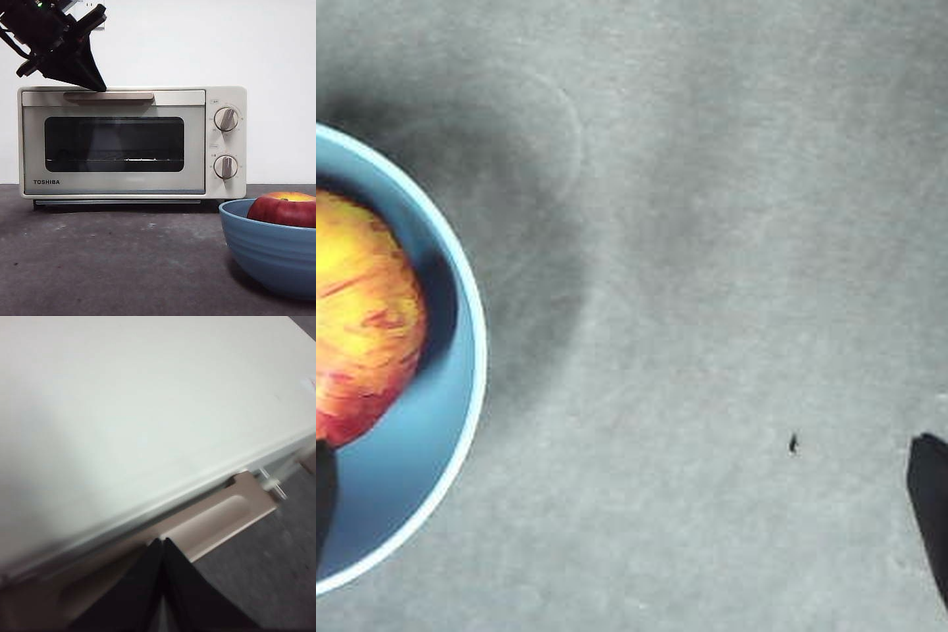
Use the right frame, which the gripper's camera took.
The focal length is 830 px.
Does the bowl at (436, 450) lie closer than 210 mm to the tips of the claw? Yes
